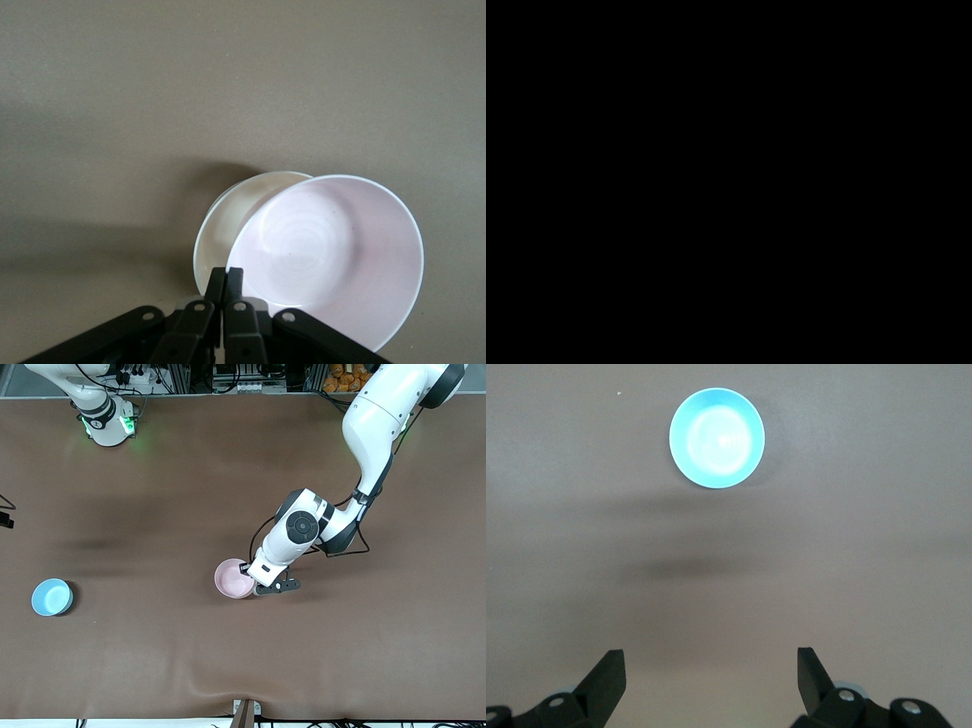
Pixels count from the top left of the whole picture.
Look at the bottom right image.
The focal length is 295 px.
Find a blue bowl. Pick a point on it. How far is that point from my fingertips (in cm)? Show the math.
Where the fingertips would meet: pixel (711, 654), depth ≈ 16.4 cm
Blue bowl: pixel (717, 437), depth ≈ 41.0 cm
Forward = object depth - fingertip depth = 41.0 - 16.4 = 24.6 cm
Right of the fingertips ≈ -0.8 cm
Down from the fingertips ≈ -21.3 cm
Straight-line distance = √(forward² + right² + down²) = √(24.6² + (-0.8)² + (-21.3)²) = 32.5 cm
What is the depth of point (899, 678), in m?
0.518
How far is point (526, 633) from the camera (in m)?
0.508
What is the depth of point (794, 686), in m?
0.527
